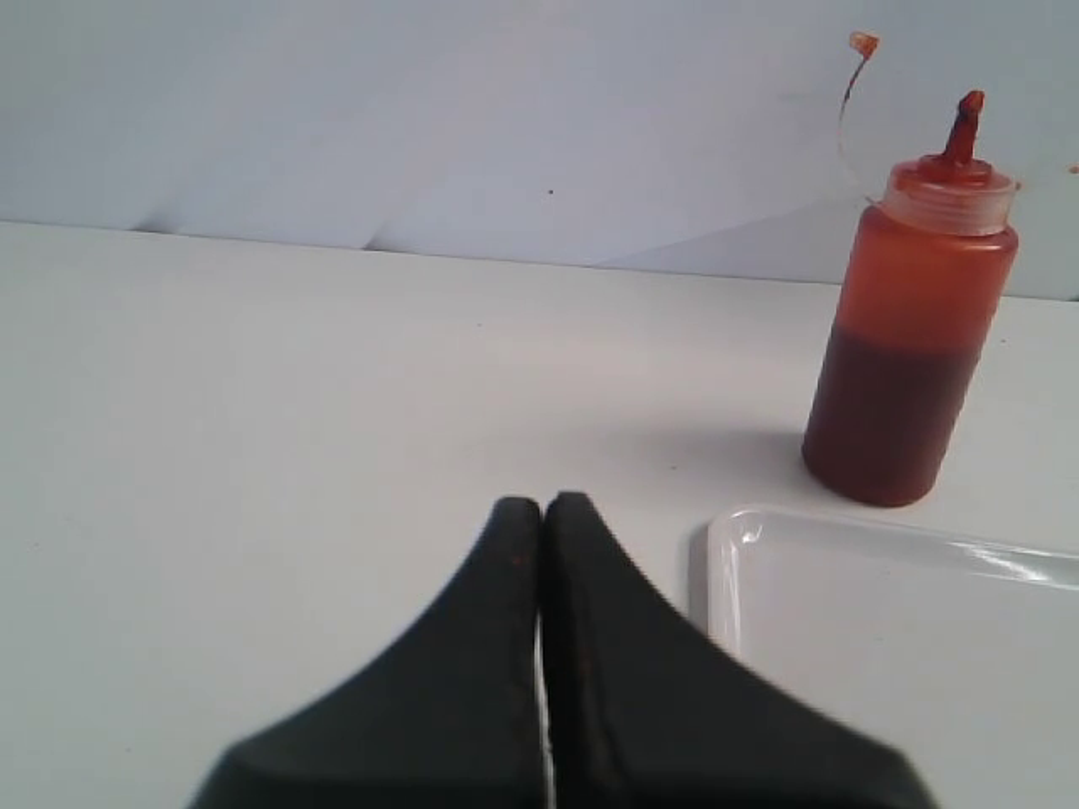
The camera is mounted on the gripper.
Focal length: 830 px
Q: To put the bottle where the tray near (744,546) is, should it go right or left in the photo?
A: left
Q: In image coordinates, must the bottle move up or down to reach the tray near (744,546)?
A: down
